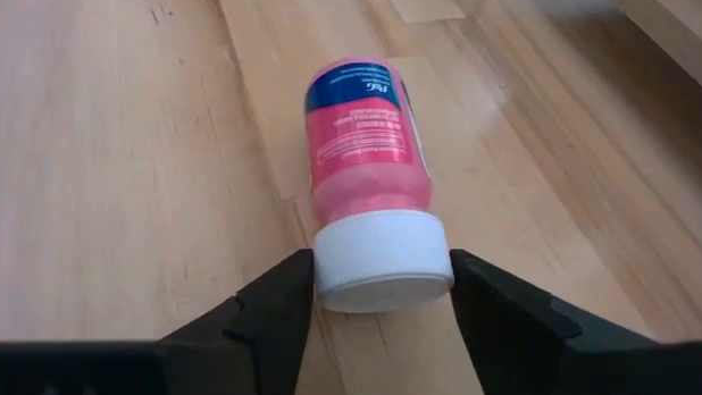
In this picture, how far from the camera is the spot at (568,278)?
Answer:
roughly 13.4 cm
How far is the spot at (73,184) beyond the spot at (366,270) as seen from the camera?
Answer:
roughly 3.7 cm
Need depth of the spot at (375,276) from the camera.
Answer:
roughly 8.6 cm
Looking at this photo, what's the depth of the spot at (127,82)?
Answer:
roughly 15.1 cm
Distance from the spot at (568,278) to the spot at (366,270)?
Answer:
roughly 9.1 cm
